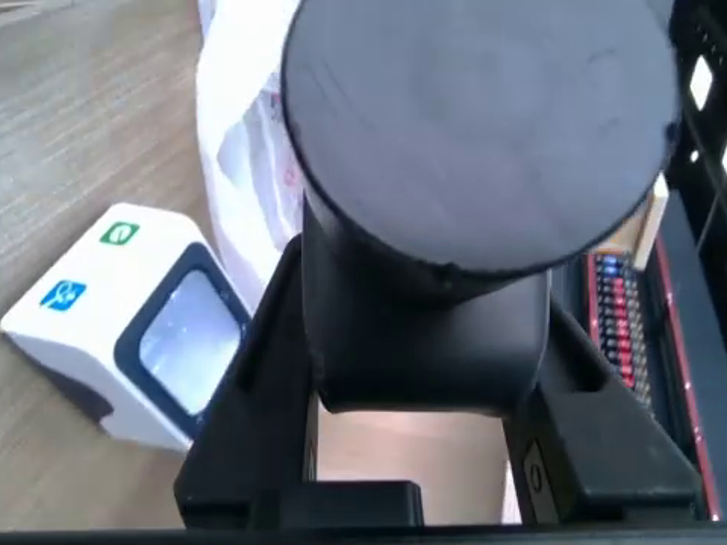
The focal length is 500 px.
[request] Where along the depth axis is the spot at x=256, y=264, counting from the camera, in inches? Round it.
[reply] 13 inches
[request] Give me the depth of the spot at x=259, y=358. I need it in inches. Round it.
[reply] 4 inches
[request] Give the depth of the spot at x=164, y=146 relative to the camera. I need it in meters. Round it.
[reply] 0.32 meters
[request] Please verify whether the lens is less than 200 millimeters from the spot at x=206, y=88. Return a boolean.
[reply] false
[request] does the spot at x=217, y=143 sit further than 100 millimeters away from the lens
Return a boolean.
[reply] true
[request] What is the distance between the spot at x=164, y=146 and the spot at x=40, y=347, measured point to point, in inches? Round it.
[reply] 6 inches
